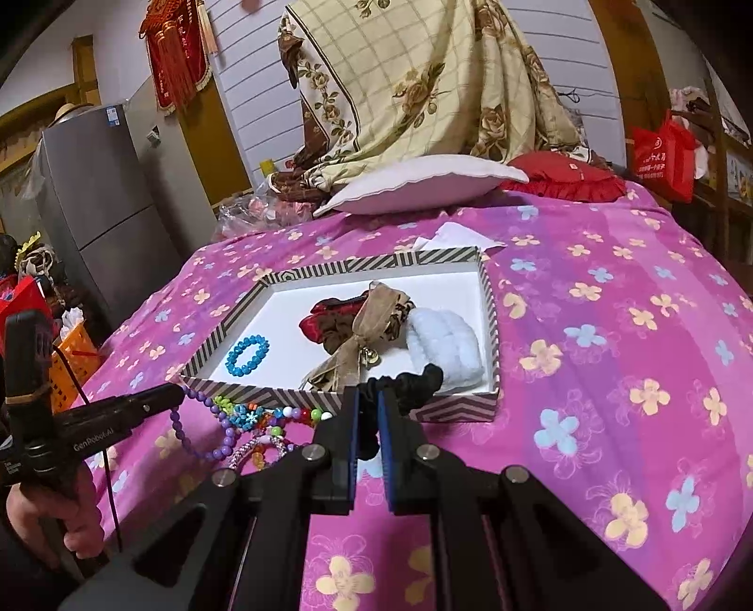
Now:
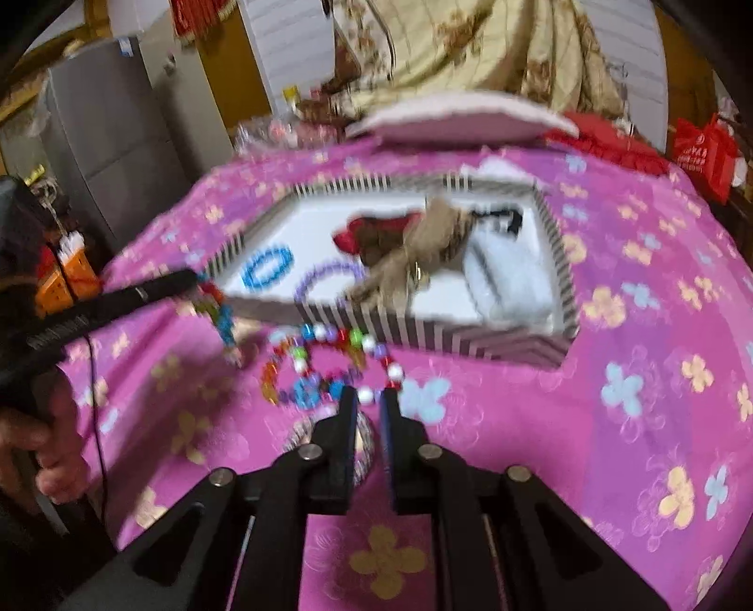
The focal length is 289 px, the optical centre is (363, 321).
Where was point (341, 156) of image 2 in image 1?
[313, 234]
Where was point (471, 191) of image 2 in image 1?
[420, 264]
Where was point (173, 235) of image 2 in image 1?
[166, 314]
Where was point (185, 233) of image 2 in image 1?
[176, 313]
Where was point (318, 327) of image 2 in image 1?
[286, 409]
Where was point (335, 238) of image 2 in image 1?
[301, 324]
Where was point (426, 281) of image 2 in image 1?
[376, 358]
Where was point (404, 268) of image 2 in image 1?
[355, 350]
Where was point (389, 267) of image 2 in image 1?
[341, 353]
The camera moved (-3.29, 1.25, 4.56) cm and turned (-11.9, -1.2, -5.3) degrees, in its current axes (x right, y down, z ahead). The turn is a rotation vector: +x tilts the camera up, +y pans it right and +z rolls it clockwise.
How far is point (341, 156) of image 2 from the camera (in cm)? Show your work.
In image 1: (313, 234)
Lens distortion: too large to triangulate
Depth ≈ 58.0 cm
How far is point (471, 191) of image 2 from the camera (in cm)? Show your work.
In image 1: (420, 264)
Lens distortion: too large to triangulate
Depth ≈ 29.9 cm
